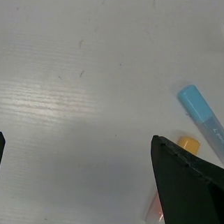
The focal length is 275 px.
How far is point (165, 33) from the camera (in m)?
0.348
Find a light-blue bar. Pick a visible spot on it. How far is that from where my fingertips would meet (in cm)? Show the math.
Where the fingertips would meet: at (75, 140), depth ≈ 14.9 cm
Light-blue bar: at (210, 126), depth ≈ 33.0 cm
Ahead = object depth - fingertip depth = 33.0 - 14.9 = 18.1 cm
Right of the fingertips ≈ 15.6 cm
Down from the fingertips ≈ 0.4 cm
Distance = √(ahead² + right² + down²) = √(18.1² + 15.6² + 0.4²) = 23.9 cm
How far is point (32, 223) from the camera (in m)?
0.330
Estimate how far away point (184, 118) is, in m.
0.344
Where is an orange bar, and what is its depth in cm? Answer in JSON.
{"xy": [188, 143], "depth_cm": 32.8}
